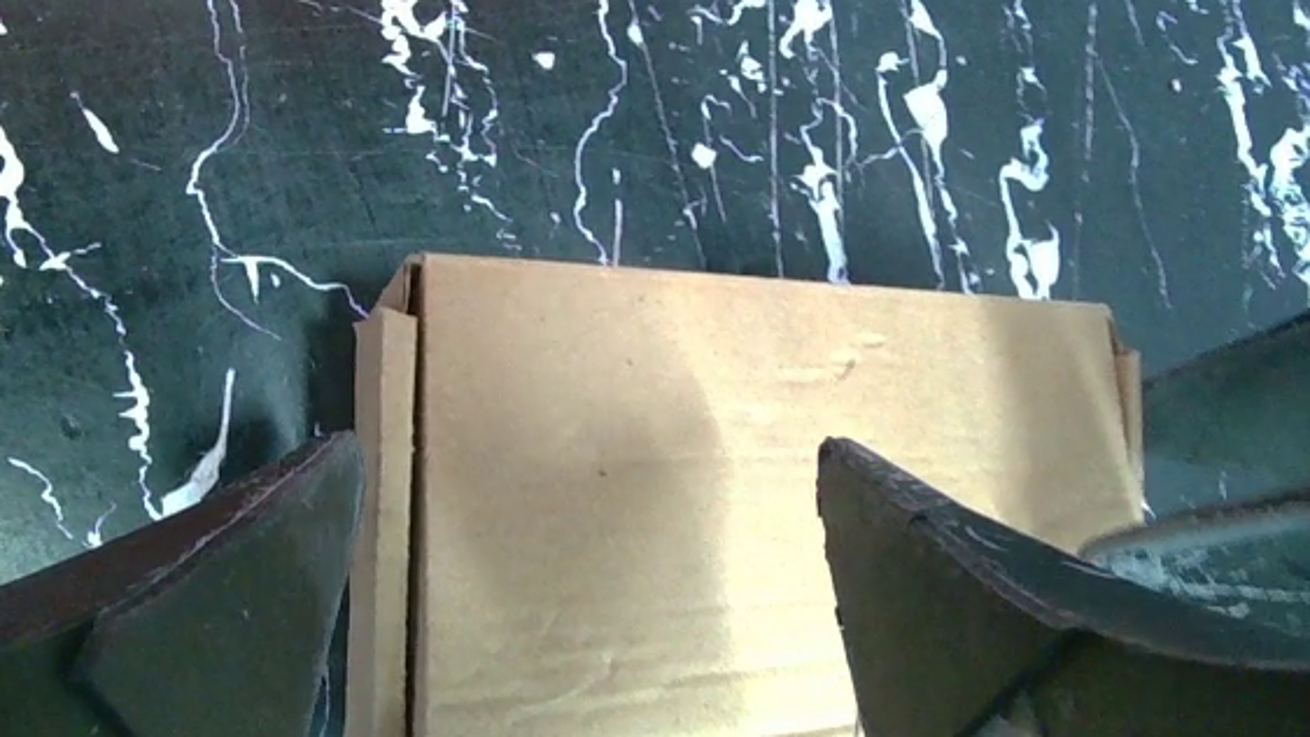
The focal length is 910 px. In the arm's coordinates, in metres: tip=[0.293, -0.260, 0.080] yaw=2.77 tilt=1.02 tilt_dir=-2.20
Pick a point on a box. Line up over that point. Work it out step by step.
Box: pixel (600, 658)
Where the gripper would land: (559, 455)
Error right in the image: about 0.006 m
Error up in the image: about -0.034 m
Image right, in the arm's axes = (cos(yaw), sin(yaw)) = (cos(2.77), sin(2.77)) = (-0.932, 0.363)
Image up, in the arm's axes = (-sin(yaw), cos(yaw)) = (-0.363, -0.932)
Move = error right * image right + error up * image up = 0.006 * (-0.932, 0.363) + (-0.034) * (-0.363, -0.932) = (0.007, 0.034) m
New position = tip + move = (0.293, -0.260) + (0.007, 0.034) = (0.300, -0.226) m
Length of the move = sqrt(0.007^2 + 0.034^2) = 0.035 m
Lined up to begin with (within 0.02 m)? 0.035 >= 0.02, so no
